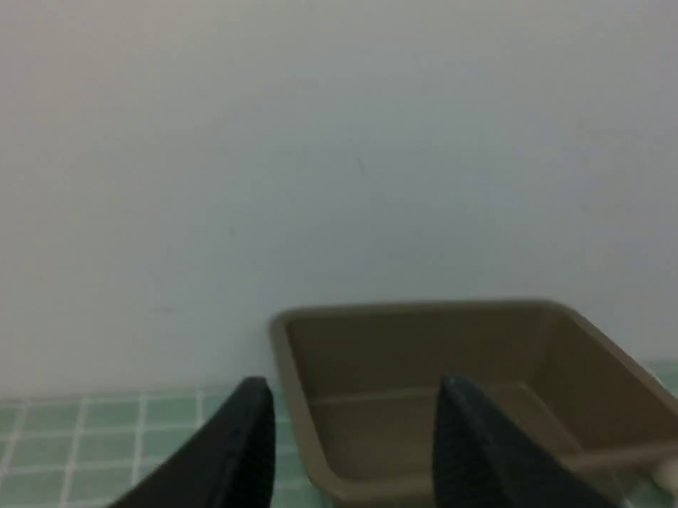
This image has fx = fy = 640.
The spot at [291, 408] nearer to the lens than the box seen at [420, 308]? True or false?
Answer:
true
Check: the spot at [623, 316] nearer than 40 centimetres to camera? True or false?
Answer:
false
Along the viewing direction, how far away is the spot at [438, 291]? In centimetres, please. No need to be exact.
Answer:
60 centimetres, roughly.
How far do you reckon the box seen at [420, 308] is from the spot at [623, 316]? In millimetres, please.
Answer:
That's roughly 232 millimetres.
